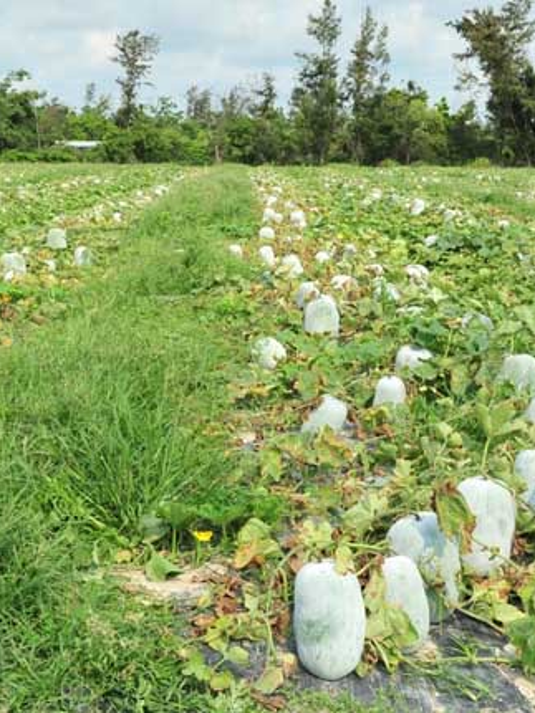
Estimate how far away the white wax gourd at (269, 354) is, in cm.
355.3
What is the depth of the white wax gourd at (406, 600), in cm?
183.2
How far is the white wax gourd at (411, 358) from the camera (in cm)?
324.0
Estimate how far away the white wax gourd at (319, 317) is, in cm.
396.1
